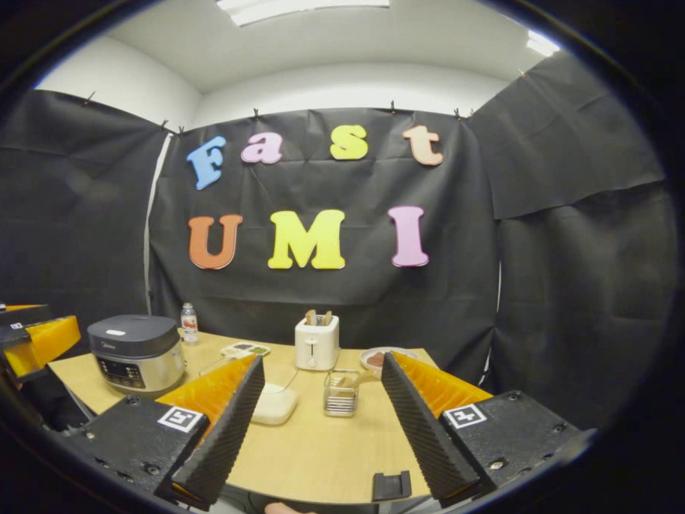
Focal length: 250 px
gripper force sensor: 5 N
**Question:** Checking: how far is the spot at (247, 353) from my camera right now? Round it.
**Answer:** Somewhere near 74 cm.

**Question:** Which is at less depth: the spot at (260, 90) or the spot at (391, 105)?
**Answer:** The spot at (391, 105) sits closer.

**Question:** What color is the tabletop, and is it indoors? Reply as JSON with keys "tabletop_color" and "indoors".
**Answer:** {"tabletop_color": "light tan", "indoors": true}

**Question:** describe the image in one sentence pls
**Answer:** A fisheye view shows gripper jaws in front of a light table with kitchen appliances and other items, with black sheets behind it and colorful letters spelling "Fast UMI".

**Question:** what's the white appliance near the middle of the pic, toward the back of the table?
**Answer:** a toaster

**Question:** Of the spot at (347, 325) and the rice cooker seen at (136, 353), which sits deeper in the scene?
**Answer:** The spot at (347, 325) lies farther out.

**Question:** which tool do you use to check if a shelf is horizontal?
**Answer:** a spirit level

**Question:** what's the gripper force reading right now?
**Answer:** The gripper force sensor reads 5 N.

**Question:** Given the spot at (184, 350) and the spot at (500, 261), return the one closer to the camera.
**Answer:** The spot at (184, 350) is closer.

